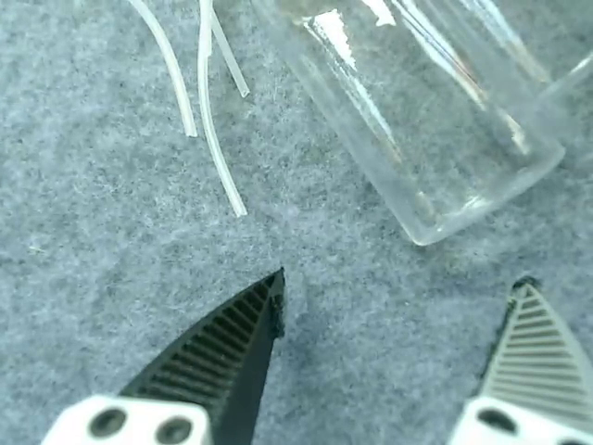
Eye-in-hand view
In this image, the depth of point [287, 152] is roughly 0.138 m.
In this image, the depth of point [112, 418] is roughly 0.076 m.
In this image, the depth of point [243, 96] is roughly 0.140 m.
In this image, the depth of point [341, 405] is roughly 0.131 m.
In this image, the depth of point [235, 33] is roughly 0.142 m.
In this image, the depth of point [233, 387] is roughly 0.087 m.
